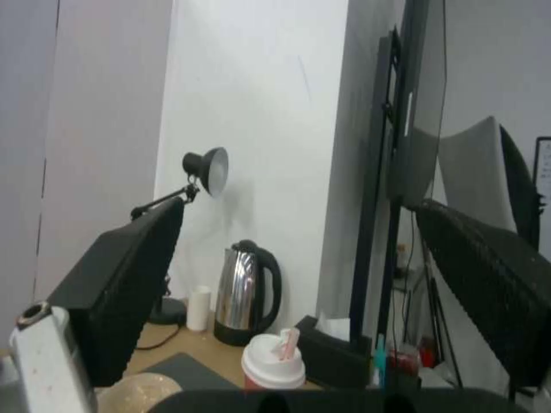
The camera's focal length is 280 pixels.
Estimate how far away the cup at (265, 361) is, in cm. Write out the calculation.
True size ≈ 8.5 cm
Edge pixels: (241, 361), (302, 361)
Size in the image = 302 − 241 = 61 px
Distance from the camera = focal length × true size / size in the image = 280 × 8.5 / 61 = 39.0 cm
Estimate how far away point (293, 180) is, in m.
0.918
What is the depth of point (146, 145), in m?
1.243
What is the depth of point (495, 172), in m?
1.304
